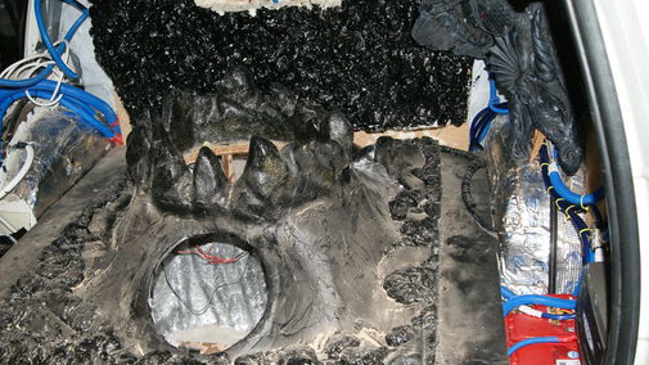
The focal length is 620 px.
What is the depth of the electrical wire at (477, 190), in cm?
159.6
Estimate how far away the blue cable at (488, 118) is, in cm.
192.0
